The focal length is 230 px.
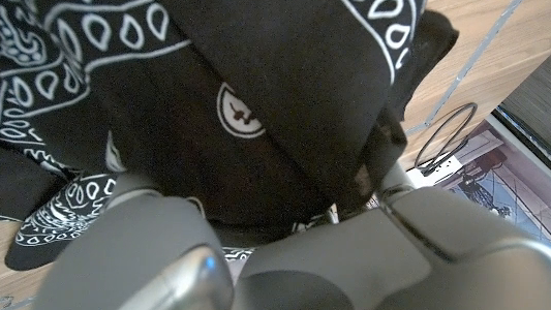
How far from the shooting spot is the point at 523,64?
0.359 m

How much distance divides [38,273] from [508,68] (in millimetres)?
671

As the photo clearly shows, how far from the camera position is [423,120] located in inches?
14.45

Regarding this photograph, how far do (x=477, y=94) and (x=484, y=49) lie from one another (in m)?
0.130

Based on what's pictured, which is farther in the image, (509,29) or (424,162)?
(424,162)

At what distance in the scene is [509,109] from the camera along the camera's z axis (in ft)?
4.653

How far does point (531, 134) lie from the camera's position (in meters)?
1.333

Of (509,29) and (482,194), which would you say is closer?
(509,29)

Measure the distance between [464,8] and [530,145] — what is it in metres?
1.789

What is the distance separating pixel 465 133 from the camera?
524 millimetres

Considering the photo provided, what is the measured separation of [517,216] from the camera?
55.0cm

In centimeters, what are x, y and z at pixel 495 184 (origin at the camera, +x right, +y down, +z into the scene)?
(58.8, 7.3, 59.0)

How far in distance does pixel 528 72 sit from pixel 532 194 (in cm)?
35.2

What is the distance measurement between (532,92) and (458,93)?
1.548 m

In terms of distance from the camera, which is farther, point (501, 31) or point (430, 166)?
point (430, 166)

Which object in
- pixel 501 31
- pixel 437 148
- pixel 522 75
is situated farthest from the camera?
pixel 437 148

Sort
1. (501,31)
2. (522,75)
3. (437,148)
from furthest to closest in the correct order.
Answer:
(437,148)
(522,75)
(501,31)

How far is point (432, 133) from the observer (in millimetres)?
433

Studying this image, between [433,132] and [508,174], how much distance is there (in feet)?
1.220

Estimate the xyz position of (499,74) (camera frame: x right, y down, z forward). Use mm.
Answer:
(351, -115, 354)

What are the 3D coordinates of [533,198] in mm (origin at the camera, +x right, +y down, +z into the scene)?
(657, 103, 556)

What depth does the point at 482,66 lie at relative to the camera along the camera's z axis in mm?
310

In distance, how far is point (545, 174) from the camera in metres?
0.577
